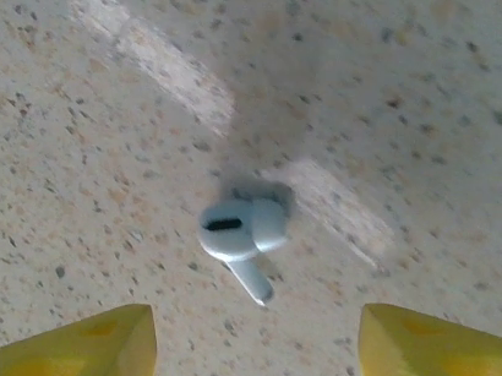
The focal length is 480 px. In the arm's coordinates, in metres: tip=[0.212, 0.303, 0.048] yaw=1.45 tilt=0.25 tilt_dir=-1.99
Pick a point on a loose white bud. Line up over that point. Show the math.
Loose white bud: pixel (246, 232)
Going straight down, the gripper lands at: (285, 241)
Gap right in the picture ≈ -0.009 m
Gap up in the picture ≈ 0.004 m
Picture right, in the arm's axes = (cos(yaw), sin(yaw)) = (cos(1.45), sin(1.45)) = (0.121, 0.993)
Picture up, in the arm's axes = (-sin(yaw), cos(yaw)) = (-0.993, 0.121)
Move = gap right × picture right + gap up × picture up = -0.009 × (0.121, 0.993) + 0.004 × (-0.993, 0.121) = (-0.005, -0.008) m
Target = tip + move = (0.212, 0.303) + (-0.005, -0.008) = (0.207, 0.295) m
Distance to move = √((-0.005)² + (-0.008)²) = 0.009 m
Already lined up (within 0.02 m)? 0.009 < 0.02, so yes
